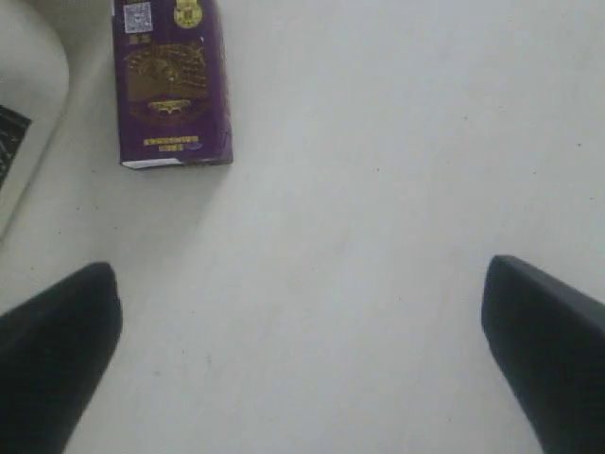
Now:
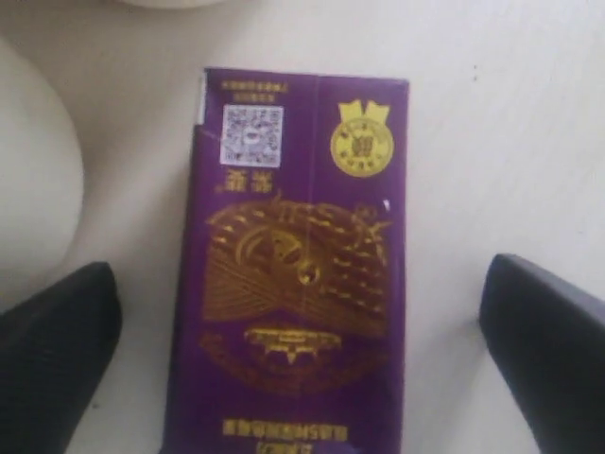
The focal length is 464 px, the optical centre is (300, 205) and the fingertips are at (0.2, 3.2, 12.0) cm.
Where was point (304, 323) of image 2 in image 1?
[173, 97]
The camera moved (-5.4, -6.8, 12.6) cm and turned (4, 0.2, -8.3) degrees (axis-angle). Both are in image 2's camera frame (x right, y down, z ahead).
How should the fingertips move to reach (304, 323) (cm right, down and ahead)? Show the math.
In image 1: (173, 97)
Lens distortion: small
Without the rotation = (173, 97) rotated by (-4, -0.2, 8.3) degrees = (188, 113)
Shift in y = 113 - 323 = -210 px
Pixels from centre = 113 - 205 = -92 px
Depth = (focal length · move down - pixels from centre · move ahead) / shift = (464 · (-6.8) - (-92) · 12.6) / (-210) = (-3155.2 - (-1159.2)) / (-210) = -1996 / (-210) = 9.5 cm
Right of the camera = (x - centre x) · depth / focal length = (304 - 300) · 9.5 / 464 = 0.1 cm
Down from the camera = (y - centre y) · depth / focal length = (323 - 205) · 9.5 / 464 = 2.4 cm
Offset = (right, down, depth) - fingertips = (0.1, 2.4, 9.5) - (0.2, 3.2, 12.0) = (-0.1, -0.8, -2.5) cm
Would the fingertips close on that exact spot? maybe
